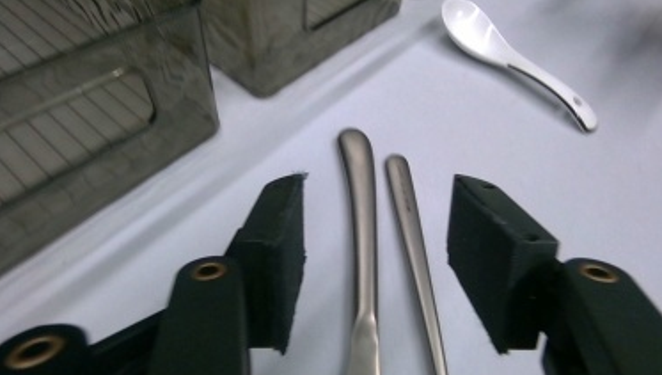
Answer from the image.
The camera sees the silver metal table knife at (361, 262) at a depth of 7.0 inches.
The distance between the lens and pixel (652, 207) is 8.4 inches.
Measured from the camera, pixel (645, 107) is 10.3 inches away.
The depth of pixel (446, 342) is 6.5 inches.
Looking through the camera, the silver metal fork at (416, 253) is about 7.2 inches away.
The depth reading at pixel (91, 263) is 6.8 inches.
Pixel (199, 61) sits 7.0 inches from the camera.
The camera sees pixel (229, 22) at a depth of 8.0 inches.
